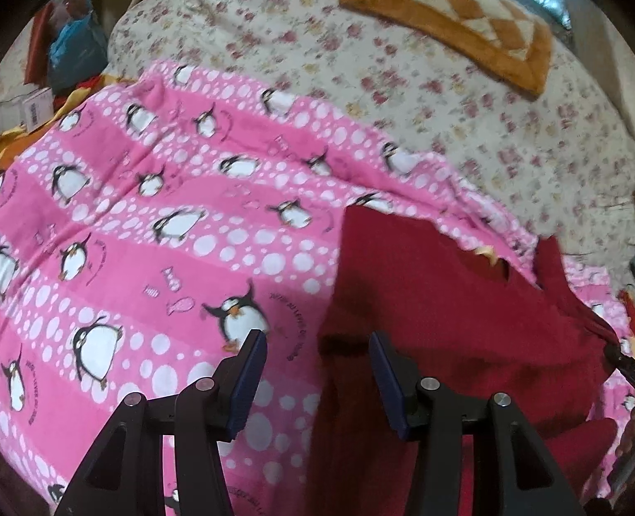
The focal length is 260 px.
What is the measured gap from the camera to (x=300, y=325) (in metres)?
0.176

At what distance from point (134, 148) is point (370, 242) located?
1.063 feet

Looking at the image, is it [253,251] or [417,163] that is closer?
[253,251]

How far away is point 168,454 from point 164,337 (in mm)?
78

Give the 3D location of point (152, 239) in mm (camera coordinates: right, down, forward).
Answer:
(-150, -18, 198)

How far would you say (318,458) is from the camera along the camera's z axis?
0.369ft

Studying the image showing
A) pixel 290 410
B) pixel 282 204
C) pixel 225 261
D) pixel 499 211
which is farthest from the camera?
pixel 499 211

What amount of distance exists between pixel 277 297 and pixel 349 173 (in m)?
0.223

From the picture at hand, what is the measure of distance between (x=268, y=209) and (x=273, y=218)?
0.017m

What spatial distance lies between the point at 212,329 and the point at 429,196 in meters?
0.323

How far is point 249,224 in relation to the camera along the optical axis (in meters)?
0.239

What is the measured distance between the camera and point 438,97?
314mm

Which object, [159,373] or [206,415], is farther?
[159,373]

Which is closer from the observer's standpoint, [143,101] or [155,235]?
[155,235]

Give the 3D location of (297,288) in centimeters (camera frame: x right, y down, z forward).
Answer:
(-1.6, 2.3, 19.8)

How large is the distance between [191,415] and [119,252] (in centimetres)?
19.8

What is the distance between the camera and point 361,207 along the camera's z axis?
0.847 feet

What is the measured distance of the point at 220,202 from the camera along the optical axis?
0.823 feet

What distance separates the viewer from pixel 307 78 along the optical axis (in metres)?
0.328

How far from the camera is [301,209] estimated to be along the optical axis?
0.277m

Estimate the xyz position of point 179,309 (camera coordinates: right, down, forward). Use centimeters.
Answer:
(-9.8, 3.6, 16.0)

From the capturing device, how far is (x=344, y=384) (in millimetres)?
138

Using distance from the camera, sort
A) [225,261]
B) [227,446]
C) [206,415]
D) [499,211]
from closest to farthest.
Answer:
[206,415], [227,446], [225,261], [499,211]
